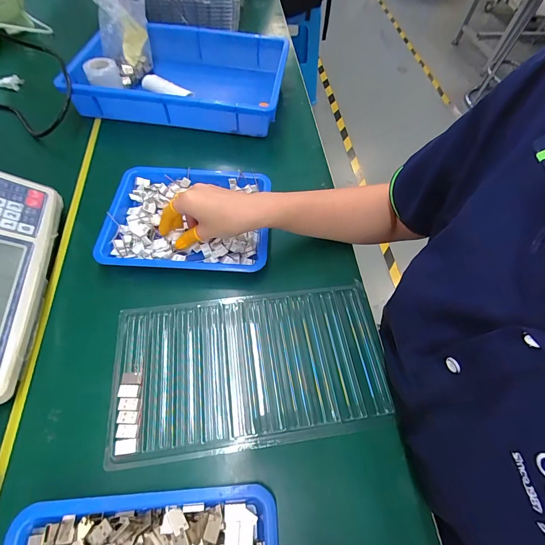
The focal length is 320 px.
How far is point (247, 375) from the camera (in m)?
0.342
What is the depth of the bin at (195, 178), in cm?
43.8
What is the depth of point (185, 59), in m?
0.564
